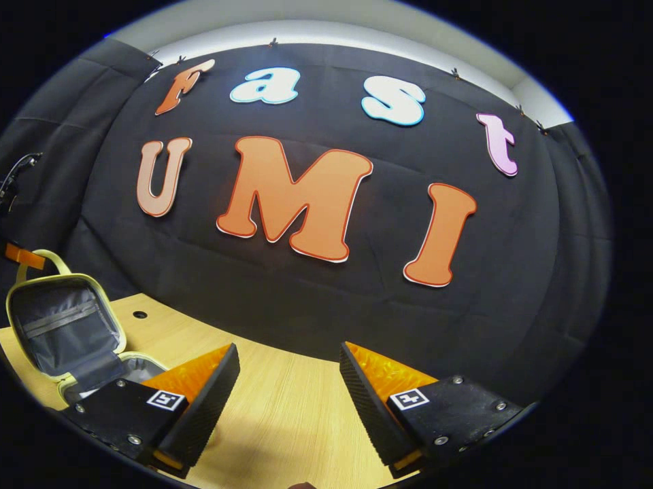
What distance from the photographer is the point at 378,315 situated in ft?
1.896

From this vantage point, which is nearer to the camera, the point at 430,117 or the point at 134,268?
the point at 430,117

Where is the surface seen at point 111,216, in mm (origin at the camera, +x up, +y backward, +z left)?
(146, -576, 886)

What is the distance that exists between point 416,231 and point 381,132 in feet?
1.039

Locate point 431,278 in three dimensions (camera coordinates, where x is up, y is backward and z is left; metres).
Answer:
(-0.101, -0.555, -0.296)

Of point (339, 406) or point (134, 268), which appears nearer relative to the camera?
point (339, 406)

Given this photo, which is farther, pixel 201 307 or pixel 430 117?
pixel 201 307

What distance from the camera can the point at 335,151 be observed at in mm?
532

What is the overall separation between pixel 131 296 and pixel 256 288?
22.14 inches

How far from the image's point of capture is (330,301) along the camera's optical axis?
0.580 m

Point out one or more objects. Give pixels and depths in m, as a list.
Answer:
- wooden table (271, 414): 0.336 m

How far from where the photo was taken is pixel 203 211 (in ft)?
1.857

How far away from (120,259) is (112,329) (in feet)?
1.660

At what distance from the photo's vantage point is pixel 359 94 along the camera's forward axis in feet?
1.693

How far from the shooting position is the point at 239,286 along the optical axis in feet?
1.938

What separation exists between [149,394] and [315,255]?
51.9cm

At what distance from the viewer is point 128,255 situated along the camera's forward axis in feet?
1.966

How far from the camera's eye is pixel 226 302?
60.2 centimetres
